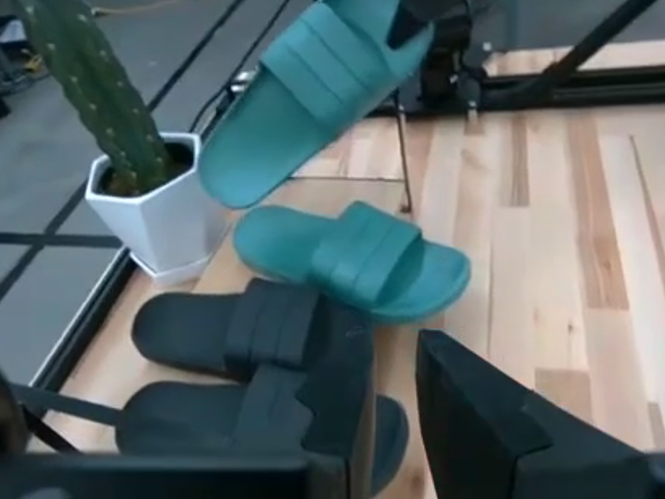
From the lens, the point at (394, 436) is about 398 millimetres away.
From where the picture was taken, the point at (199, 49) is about 3445 millimetres away.
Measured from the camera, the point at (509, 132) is 755 millimetres away.
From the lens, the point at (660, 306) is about 502 millimetres away.
